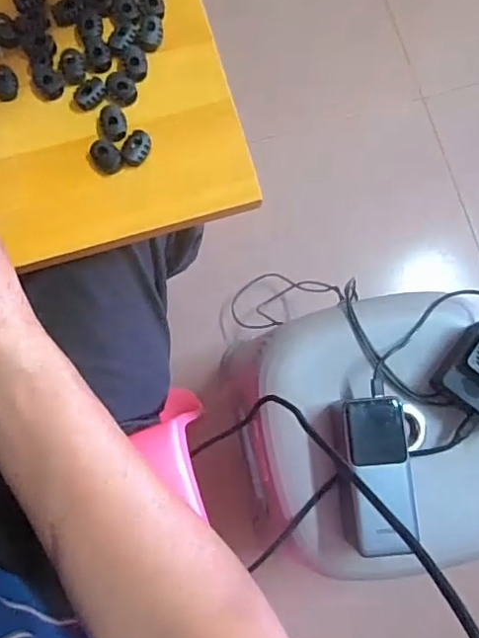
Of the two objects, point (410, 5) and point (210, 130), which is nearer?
point (210, 130)

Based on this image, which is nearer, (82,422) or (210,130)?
(82,422)

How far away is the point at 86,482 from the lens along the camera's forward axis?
26.9 centimetres

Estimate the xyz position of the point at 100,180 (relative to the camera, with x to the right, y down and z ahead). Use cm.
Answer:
(-9.2, -9.1, 36.3)

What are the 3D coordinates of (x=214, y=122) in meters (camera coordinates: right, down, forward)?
(-0.016, -0.129, 0.364)

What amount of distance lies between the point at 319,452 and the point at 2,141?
36.8cm

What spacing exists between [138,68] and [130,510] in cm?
27.9

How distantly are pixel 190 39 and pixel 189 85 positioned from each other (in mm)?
35

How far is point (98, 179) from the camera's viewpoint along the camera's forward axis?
363mm

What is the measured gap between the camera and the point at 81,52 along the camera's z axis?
1.219 ft

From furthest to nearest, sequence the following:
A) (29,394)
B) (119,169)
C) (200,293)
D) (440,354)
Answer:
(200,293) > (440,354) > (119,169) > (29,394)

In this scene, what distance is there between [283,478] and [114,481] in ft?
0.934

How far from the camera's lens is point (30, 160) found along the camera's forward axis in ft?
1.185

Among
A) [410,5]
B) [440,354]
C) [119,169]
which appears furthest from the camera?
[410,5]

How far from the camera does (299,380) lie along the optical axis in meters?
0.540

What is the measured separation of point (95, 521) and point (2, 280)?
0.125 m

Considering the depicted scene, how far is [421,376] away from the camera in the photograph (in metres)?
0.541

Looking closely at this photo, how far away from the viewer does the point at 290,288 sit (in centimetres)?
83.5

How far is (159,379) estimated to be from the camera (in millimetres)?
440

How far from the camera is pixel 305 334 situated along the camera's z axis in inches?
21.87

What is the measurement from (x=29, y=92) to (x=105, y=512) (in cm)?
27.7

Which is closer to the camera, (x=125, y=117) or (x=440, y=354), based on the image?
(x=125, y=117)

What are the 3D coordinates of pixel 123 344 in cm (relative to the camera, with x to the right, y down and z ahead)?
(-8.4, 1.8, 40.1)
